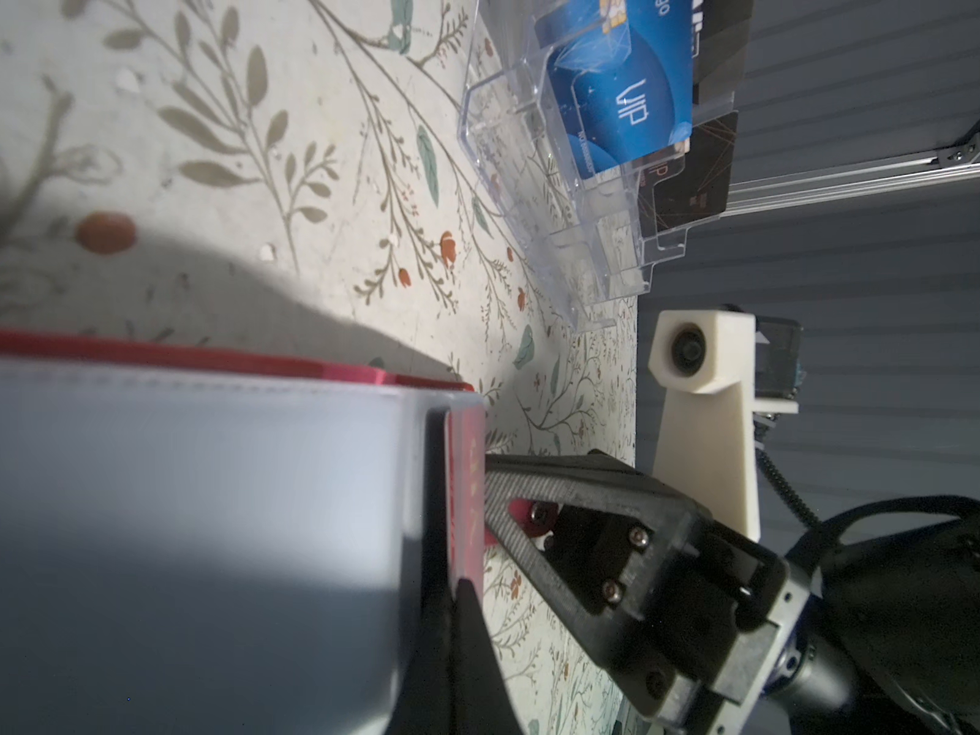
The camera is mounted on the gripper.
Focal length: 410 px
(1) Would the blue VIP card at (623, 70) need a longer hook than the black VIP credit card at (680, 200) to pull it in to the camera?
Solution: no
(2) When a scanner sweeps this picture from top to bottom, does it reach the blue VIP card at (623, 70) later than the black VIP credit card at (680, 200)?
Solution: no
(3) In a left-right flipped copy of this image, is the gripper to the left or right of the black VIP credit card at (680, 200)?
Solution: right
